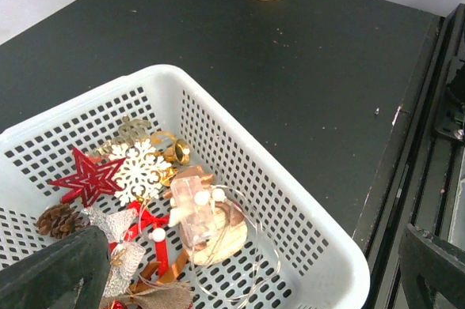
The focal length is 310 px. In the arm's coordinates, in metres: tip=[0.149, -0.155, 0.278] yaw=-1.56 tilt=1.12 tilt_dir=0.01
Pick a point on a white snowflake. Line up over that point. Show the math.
White snowflake: pixel (137, 175)
Spot straight below the gripper: below the image
Gap right in the image ≈ -0.148 m
Gap up in the image ≈ 0.170 m
Image right, in the arm's axes = (cos(yaw), sin(yaw)) = (cos(-1.56), sin(-1.56)) = (0.011, -1.000)
Image up, in the arm's axes = (-sin(yaw), cos(yaw)) = (1.000, 0.011)
Move = gap right × image right + gap up × image up = -0.148 × (0.011, -1.000) + 0.170 × (1.000, 0.011) = (0.168, 0.150) m
New position = tip + move = (0.149, -0.155) + (0.168, 0.150) = (0.317, -0.005) m
Distance to move = √(0.168² + 0.150²) = 0.225 m
Lined up before moving (within 0.02 m)? 0.225 ≥ 0.02, so no
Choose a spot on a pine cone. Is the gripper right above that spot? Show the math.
Pine cone: pixel (59, 221)
Spot straight below the gripper: below the image
Gap right in the image ≈ -0.215 m
Gap up in the image ≈ 0.101 m
Image right, in the arm's axes = (cos(yaw), sin(yaw)) = (cos(-1.56), sin(-1.56)) = (0.011, -1.000)
Image up, in the arm's axes = (-sin(yaw), cos(yaw)) = (1.000, 0.011)
Move = gap right × image right + gap up × image up = -0.215 × (0.011, -1.000) + 0.101 × (1.000, 0.011) = (0.099, 0.216) m
New position = tip + move = (0.149, -0.155) + (0.099, 0.216) = (0.248, 0.061) m
Distance to move = √(0.099² + 0.216²) = 0.238 m
Lined up (within 0.02 m)? 0.238 ≥ 0.02, so no
